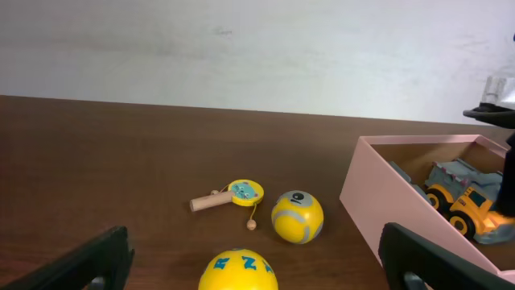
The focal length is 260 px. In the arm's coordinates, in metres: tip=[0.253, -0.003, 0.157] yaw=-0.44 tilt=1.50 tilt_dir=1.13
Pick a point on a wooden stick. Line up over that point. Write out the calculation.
Wooden stick: pixel (241, 193)
Going straight down, the gripper lands: below the image
Gap right in the image ≈ -0.010 m
Gap up in the image ≈ 0.206 m
Image right, in the arm's axes = (cos(yaw), sin(yaw)) = (cos(-0.44), sin(-0.44)) = (0.905, -0.426)
Image up, in the arm's axes = (-sin(yaw), cos(yaw)) = (0.426, 0.905)
Move = gap right * image right + gap up * image up = -0.010 * (0.905, -0.426) + 0.206 * (0.426, 0.905) = (0.079, 0.191) m
Target = tip + move = (0.253, -0.003) + (0.079, 0.191) = (0.332, 0.188) m
Length of the move = sqrt(0.079^2 + 0.191^2) = 0.207 m
Lined up before the move (within 0.02 m)? 0.207 >= 0.02, so no
